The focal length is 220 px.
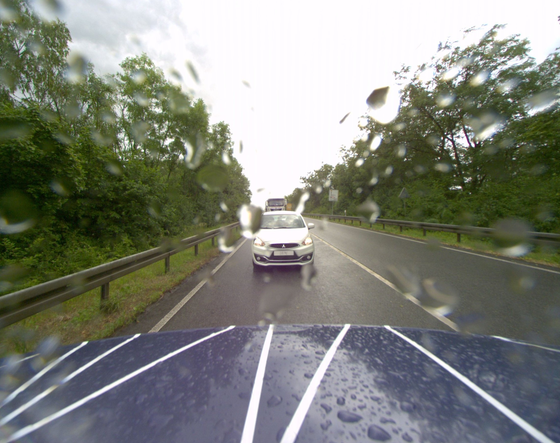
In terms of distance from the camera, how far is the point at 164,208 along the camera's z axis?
11.6m

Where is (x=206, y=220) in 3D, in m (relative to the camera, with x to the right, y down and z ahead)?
(-5.72, -0.12, 17.10)

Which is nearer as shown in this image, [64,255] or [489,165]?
[64,255]

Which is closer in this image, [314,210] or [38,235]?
[38,235]

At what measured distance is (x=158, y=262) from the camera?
4866mm

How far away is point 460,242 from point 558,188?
3135mm

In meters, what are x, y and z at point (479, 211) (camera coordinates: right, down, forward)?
(9.61, -0.49, 11.17)

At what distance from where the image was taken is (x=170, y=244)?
1059 centimetres

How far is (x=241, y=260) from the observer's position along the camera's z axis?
7509mm

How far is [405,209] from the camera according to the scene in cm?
1682

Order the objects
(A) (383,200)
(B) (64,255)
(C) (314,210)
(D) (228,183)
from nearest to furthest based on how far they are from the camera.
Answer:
(B) (64,255) → (A) (383,200) → (D) (228,183) → (C) (314,210)

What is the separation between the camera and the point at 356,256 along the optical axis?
7843 mm

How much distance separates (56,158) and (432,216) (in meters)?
17.2

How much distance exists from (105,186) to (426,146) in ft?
66.7

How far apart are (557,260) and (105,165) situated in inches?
592

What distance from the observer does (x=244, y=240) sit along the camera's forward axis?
1255 cm

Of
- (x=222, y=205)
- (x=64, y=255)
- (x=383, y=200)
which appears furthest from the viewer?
(x=222, y=205)

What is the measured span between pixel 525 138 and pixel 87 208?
1732 cm

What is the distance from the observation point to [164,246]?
34.4 ft

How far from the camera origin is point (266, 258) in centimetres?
561

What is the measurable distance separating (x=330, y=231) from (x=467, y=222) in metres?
7.22

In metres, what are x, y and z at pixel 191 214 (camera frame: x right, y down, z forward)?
(-6.41, -0.51, 15.89)

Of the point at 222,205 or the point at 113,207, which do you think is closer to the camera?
the point at 113,207
